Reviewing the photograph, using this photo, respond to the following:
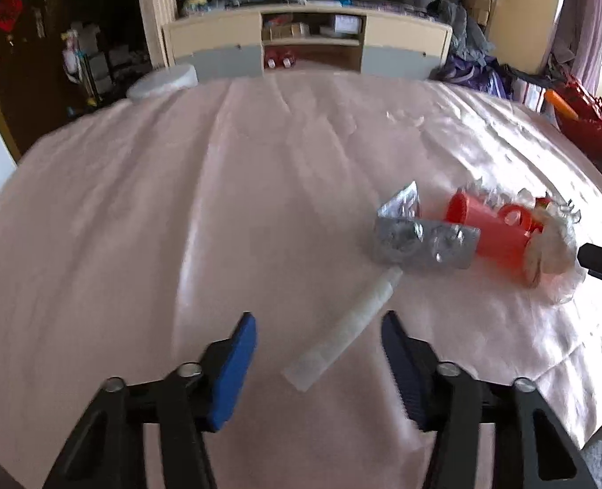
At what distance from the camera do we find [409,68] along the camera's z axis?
116.0cm

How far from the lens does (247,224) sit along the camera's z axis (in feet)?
0.572

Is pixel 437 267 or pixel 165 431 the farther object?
pixel 437 267

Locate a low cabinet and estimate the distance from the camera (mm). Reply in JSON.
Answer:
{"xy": [305, 48], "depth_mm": 1211}

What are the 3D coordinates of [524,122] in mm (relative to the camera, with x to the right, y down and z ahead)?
(379, -216, 316)

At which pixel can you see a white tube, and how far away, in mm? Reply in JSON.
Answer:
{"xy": [346, 331], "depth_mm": 132}

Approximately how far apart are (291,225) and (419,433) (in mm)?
141

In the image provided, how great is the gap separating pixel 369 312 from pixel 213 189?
14.0cm

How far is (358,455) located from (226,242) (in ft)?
0.456

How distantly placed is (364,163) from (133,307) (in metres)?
0.200

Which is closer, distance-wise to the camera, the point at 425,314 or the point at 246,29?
the point at 425,314

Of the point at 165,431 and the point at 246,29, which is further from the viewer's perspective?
the point at 246,29

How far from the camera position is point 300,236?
168 millimetres

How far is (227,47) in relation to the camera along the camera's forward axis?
1046 millimetres

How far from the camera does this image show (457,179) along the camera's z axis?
0.207m

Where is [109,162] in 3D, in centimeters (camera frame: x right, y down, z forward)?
(-20.8, -8.8, 23.2)

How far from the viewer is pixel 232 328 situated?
13.3 cm

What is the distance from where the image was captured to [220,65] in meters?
1.116

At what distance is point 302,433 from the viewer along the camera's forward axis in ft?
0.332

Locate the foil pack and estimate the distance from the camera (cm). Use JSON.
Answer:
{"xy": [424, 243], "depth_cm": 13.8}

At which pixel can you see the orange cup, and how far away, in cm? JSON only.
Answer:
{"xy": [495, 233], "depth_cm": 13.9}

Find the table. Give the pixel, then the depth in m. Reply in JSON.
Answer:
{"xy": [121, 237], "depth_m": 0.169}
